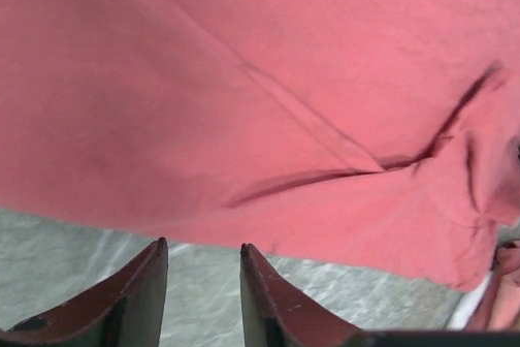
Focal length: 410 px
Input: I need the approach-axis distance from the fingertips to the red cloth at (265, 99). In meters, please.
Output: 0.109 meters along the approach axis.
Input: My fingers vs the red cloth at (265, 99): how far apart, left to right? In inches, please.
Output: I'd say 1.2 inches to the right.
